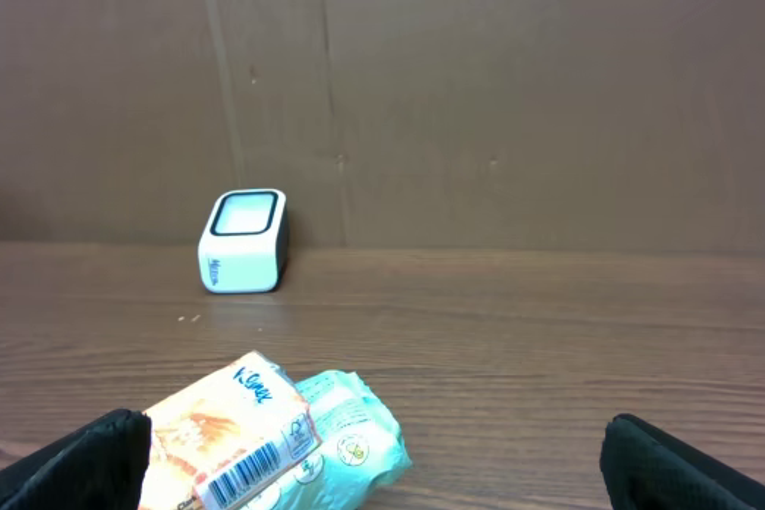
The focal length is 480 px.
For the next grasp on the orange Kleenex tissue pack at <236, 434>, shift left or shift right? Left.
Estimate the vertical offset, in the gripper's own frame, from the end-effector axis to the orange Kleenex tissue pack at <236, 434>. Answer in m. Down: 0.061 m.
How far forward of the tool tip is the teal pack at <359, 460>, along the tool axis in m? 0.066 m.
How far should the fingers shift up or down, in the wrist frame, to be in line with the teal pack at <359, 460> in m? Down: 0.078 m.
